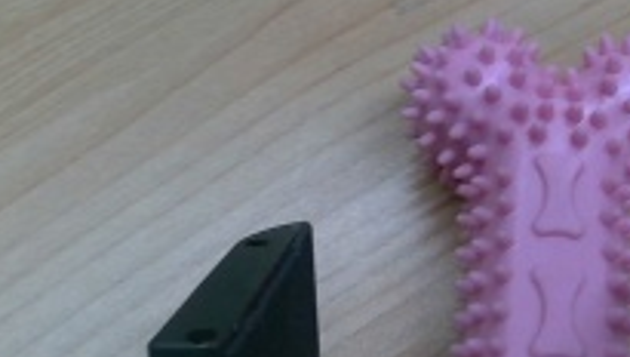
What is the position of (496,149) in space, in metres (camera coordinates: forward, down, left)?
(0.117, -0.005, -0.033)

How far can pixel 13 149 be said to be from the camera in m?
0.16

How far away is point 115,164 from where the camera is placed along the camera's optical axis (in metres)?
0.16

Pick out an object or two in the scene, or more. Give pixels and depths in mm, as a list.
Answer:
- pink spiky bone toy [554, 327]: 99 mm

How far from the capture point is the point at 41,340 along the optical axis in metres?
0.14

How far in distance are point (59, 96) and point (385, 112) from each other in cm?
7.4

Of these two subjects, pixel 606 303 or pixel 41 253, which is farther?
pixel 41 253

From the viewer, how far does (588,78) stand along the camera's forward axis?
11.9 cm

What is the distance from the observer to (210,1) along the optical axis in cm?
17.4

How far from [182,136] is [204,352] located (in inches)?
3.71

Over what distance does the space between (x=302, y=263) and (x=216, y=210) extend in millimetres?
55

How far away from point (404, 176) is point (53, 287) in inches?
3.00

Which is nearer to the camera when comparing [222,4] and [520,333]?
[520,333]

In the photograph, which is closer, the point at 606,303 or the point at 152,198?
the point at 606,303

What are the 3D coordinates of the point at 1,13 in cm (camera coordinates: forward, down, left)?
(17.9, -3.9, 7.3)

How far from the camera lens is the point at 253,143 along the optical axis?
156 millimetres

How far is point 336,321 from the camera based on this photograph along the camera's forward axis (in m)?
0.14

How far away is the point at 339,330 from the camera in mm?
135
